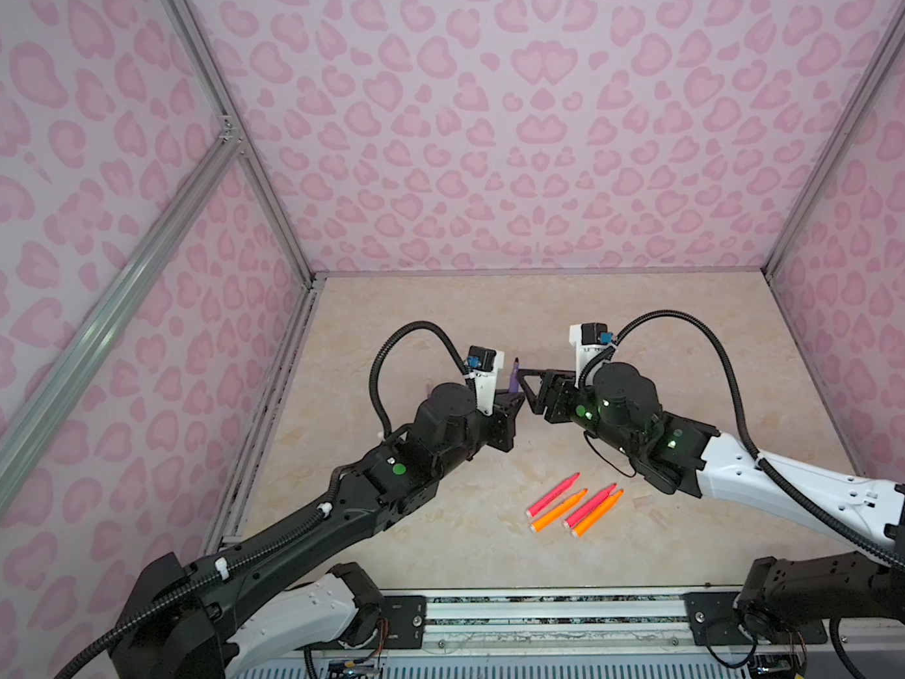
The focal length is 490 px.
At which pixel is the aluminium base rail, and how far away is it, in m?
(491, 635), 0.739 m
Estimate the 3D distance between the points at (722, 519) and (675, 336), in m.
0.399
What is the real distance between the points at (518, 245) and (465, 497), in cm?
60.9
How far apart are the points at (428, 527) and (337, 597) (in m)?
0.242
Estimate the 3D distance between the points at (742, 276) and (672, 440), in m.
0.804
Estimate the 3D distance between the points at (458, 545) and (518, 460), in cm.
18.1
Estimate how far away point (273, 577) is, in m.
0.450
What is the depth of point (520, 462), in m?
0.919
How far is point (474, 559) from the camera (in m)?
0.812
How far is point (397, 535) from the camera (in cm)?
83.6
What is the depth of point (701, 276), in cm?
123.0
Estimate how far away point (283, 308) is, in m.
1.180
